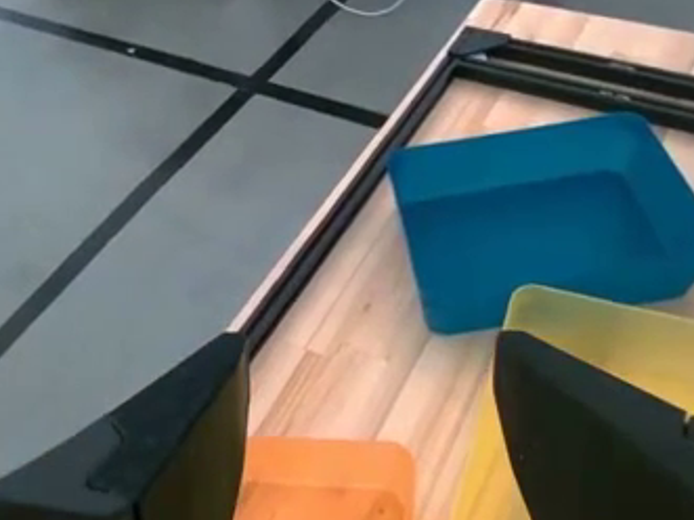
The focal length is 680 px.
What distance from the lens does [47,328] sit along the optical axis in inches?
68.33

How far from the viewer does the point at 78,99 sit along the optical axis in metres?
2.381

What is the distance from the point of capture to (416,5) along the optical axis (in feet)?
8.435

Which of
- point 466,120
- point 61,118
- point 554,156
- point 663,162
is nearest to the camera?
point 663,162

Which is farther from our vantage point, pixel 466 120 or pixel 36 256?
pixel 36 256

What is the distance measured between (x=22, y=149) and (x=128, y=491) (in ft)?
8.060

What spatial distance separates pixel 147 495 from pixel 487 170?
2.200 feet

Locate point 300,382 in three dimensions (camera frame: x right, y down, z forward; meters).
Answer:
(-0.041, 0.107, 0.594)

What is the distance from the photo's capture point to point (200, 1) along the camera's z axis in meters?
2.752

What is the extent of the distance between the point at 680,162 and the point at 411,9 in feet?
6.639

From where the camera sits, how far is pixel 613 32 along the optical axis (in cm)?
86.5

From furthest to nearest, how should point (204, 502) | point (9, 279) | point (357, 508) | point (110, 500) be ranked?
point (9, 279) > point (357, 508) > point (204, 502) > point (110, 500)

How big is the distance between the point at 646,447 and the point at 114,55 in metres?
2.761

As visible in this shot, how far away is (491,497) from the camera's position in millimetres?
516

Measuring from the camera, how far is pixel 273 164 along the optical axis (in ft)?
6.792

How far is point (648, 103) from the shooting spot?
76.3 cm

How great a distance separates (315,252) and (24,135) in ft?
6.521

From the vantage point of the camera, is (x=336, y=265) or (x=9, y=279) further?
(x=9, y=279)

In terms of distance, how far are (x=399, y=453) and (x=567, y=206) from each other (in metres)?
0.342

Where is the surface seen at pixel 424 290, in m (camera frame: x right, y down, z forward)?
(0.065, 0.026, 0.583)

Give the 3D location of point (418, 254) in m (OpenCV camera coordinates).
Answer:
(0.068, -0.005, 0.671)

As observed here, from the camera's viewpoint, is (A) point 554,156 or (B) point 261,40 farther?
(B) point 261,40

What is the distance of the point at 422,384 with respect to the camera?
1.913ft
